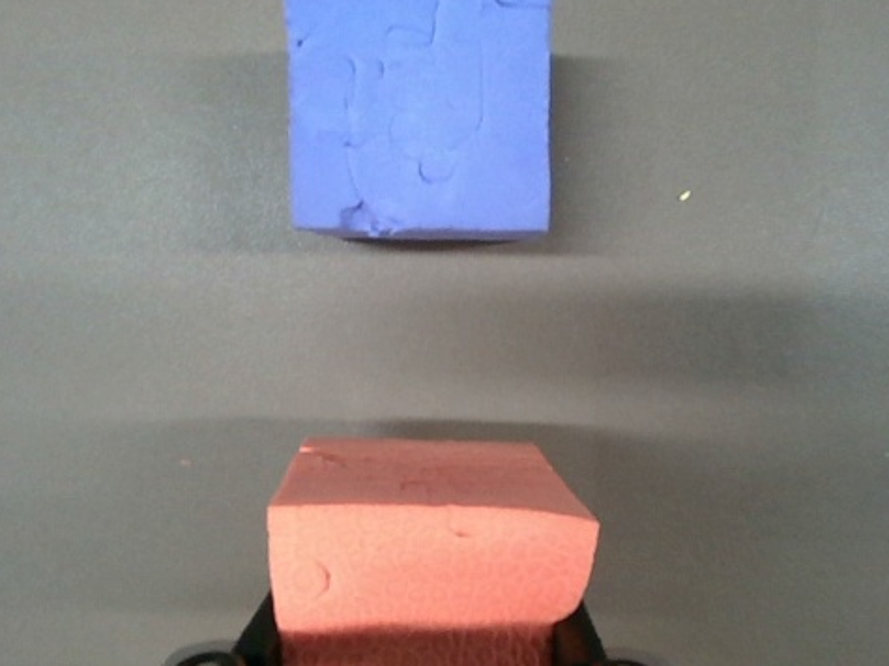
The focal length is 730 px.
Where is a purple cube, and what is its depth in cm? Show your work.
Position in the image: (422, 101)
Edge pixels: (289, 104), (549, 104)
Span in the image = 549 − 289 = 260 px
Physical span ≈ 6.1 cm
Distance from the camera = focal length × physical span / span in the image = 730 × 6.1 / 260 = 17.1 cm
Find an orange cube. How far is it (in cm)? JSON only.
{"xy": [431, 550], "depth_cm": 13.9}
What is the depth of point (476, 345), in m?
0.234
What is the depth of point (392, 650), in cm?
14.2
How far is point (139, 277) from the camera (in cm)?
23.2
